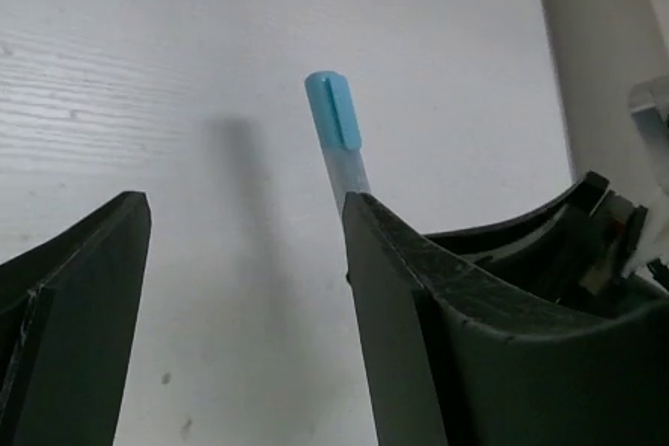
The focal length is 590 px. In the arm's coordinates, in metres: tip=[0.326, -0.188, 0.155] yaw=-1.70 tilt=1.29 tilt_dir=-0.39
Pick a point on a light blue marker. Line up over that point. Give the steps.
Light blue marker: pixel (329, 92)
Going straight down, the gripper lands at: (28, 253)
Offset right in the image ≈ 0.126 m
Offset up in the image ≈ 0.087 m
Image right, in the arm's axes = (cos(yaw), sin(yaw)) = (cos(-1.70), sin(-1.70)) = (-0.129, -0.992)
Image up, in the arm's axes = (-sin(yaw), cos(yaw)) = (0.992, -0.129)
Move = offset right · image right + offset up · image up = 0.126 · (-0.129, -0.992) + 0.087 · (0.992, -0.129) = (0.070, -0.136) m
Goal = tip + move = (0.326, -0.188) + (0.070, -0.136) = (0.396, -0.324) m
Length of the move = √(0.070² + (-0.136)²) = 0.153 m
Already lined up (within 0.02 m)? 0.153 ≥ 0.02, so no
